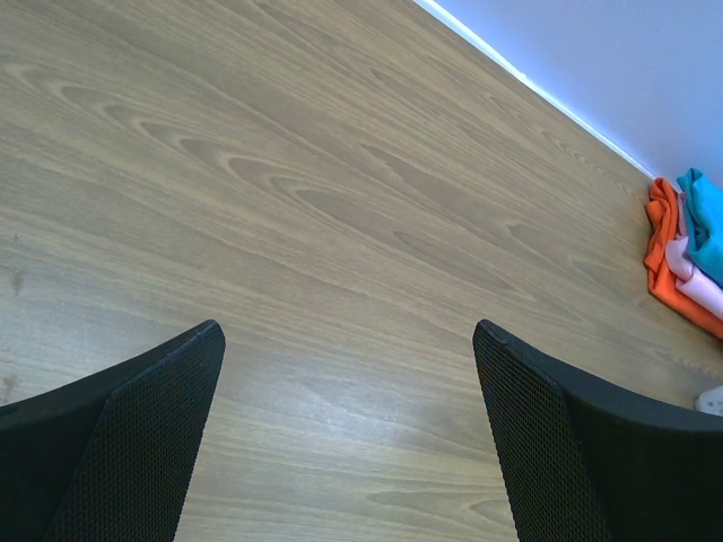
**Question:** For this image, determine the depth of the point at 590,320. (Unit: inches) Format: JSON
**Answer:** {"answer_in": 20.2}

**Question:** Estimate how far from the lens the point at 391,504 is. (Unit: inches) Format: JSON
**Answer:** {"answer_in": 12.7}

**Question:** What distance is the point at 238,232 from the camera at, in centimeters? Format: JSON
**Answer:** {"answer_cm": 32.2}

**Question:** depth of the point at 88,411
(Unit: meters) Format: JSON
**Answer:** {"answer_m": 0.079}

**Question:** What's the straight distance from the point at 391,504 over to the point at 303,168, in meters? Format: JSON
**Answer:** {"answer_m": 0.269}

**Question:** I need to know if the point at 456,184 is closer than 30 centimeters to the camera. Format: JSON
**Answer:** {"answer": false}

